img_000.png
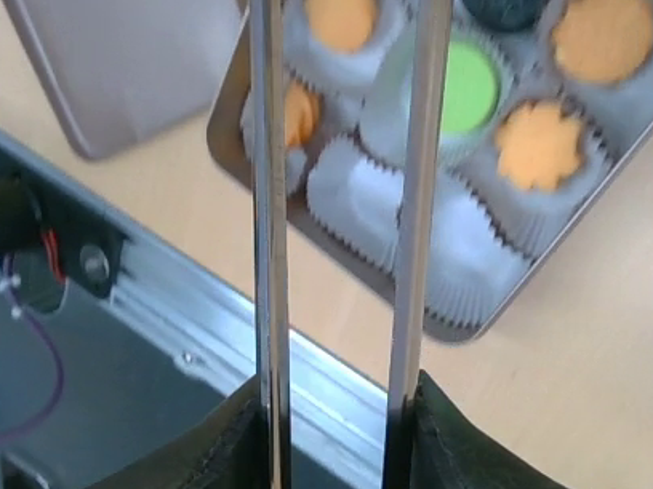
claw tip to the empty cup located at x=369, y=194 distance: 21.5 cm.
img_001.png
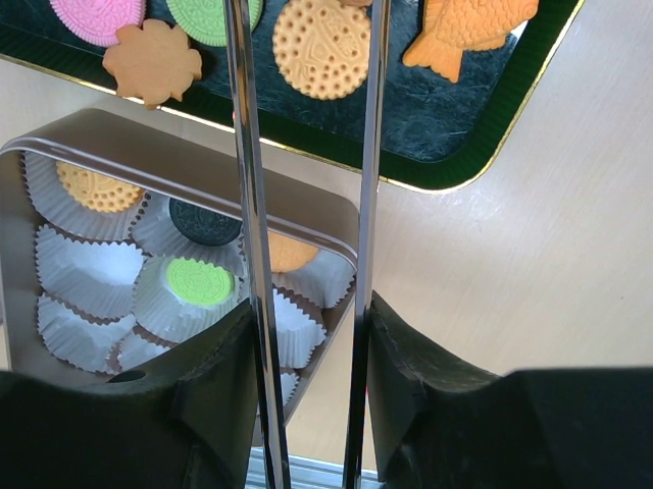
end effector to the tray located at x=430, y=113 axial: 11.0 cm.
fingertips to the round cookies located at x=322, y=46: 11.9 cm.
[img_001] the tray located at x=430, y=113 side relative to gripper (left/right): Right.
